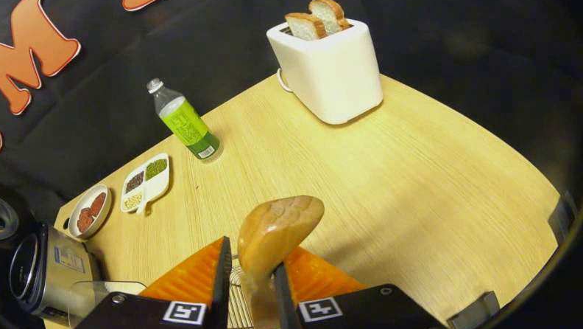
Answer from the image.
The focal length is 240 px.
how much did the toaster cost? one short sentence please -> i can't tell the toaster's price from a photo.
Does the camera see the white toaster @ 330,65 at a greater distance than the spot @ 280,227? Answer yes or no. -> Yes
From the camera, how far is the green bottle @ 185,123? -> Somewhere near 0.382 metres.
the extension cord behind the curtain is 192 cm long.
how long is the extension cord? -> 192 cm
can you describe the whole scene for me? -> a gripper with orange fingers is over a light wooden table, with a brown bread-like item between its fingers. on the table there's a white toaster with slices of bread sticking out, a bottle with a green label, a divided white dish and a bowl of reddish food. the background is dark, with big orange letters at the upper left and a black and silver appliance at the lower left.
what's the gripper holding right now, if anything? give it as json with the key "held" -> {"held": "a piece of bread or a small roll"}
